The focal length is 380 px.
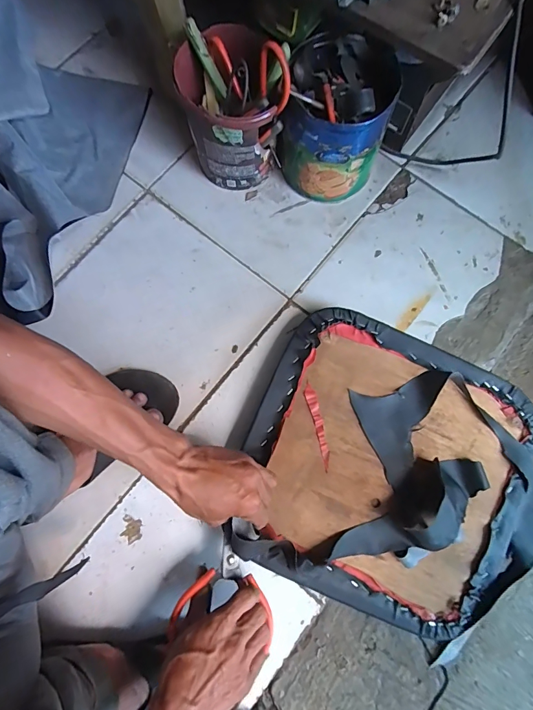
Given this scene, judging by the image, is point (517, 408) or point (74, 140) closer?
point (517, 408)

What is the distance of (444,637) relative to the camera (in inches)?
18.98

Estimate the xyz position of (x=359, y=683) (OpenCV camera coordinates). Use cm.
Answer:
(11.8, 41.6, 48.4)

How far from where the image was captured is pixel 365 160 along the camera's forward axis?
0.56m

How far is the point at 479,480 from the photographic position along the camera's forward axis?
50.0cm

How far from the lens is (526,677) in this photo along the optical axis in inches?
18.84

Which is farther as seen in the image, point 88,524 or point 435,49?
point 88,524

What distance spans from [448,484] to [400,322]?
0.23 meters

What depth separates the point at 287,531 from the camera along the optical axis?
19.19 inches

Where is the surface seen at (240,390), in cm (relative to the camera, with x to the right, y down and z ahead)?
(-3.8, 5.1, 55.1)

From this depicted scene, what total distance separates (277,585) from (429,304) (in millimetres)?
453

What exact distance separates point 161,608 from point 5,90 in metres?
0.81

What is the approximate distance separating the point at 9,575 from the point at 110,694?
0.594ft

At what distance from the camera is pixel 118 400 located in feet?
1.21

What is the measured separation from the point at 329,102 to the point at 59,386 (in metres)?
0.48

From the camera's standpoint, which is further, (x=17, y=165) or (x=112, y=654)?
(x=17, y=165)

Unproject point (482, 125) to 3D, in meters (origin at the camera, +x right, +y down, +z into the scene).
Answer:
(0.363, -0.387, 0.643)

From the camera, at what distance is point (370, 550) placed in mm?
487

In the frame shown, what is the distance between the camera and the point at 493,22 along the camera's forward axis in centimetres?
39.4

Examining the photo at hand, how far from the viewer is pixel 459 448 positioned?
519 millimetres

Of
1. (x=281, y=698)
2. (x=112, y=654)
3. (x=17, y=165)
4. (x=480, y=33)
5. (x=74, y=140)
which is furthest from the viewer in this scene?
(x=74, y=140)

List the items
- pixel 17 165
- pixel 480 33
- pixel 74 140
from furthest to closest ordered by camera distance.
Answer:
pixel 74 140 > pixel 17 165 > pixel 480 33

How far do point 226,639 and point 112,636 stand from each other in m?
0.18
